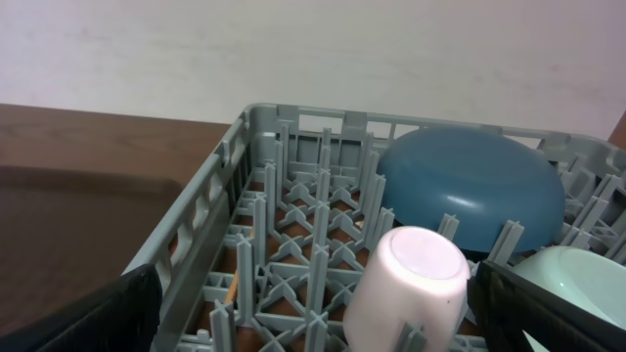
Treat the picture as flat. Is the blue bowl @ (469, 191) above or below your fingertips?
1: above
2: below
1: above
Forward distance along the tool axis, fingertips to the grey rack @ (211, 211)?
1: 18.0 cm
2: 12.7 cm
1: 18.0 cm
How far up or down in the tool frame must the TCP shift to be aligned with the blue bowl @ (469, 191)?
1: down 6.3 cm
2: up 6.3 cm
1: down 6.3 cm
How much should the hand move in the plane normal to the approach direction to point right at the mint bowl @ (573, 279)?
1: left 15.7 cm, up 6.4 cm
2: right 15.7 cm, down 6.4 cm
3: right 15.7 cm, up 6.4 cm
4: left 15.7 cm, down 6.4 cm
2: right 15.7 cm, down 6.4 cm
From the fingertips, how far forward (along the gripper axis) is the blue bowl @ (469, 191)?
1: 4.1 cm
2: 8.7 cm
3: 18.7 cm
3: 18.7 cm
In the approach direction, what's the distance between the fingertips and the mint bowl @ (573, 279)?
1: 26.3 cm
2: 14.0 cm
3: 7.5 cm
3: 7.5 cm
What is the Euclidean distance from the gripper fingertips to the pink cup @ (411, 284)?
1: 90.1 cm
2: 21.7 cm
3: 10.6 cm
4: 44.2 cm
3: 10.6 cm
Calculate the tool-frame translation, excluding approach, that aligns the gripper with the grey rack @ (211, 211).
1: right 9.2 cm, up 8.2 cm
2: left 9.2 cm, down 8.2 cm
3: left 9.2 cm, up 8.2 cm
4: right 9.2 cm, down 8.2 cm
2: left 9.2 cm, down 8.2 cm
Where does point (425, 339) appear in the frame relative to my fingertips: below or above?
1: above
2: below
2: below
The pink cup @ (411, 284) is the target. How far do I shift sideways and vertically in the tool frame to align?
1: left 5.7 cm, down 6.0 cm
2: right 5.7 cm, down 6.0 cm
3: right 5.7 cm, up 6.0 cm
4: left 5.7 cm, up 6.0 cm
2: right 5.7 cm, down 6.0 cm
